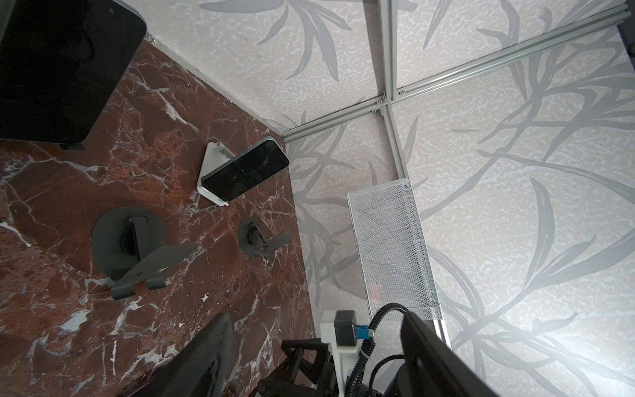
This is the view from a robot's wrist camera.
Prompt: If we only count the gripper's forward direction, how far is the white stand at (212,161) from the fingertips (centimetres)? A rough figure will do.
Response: The white stand at (212,161) is 35 centimetres ahead.

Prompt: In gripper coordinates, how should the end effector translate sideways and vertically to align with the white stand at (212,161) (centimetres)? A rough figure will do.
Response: It's 20 centimetres left and 5 centimetres down in the gripper's frame.

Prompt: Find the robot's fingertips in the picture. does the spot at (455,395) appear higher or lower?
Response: In the picture, the spot at (455,395) appears lower than the robot's fingertips.

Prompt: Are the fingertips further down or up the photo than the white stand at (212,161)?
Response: The fingertips are further down in the photo.

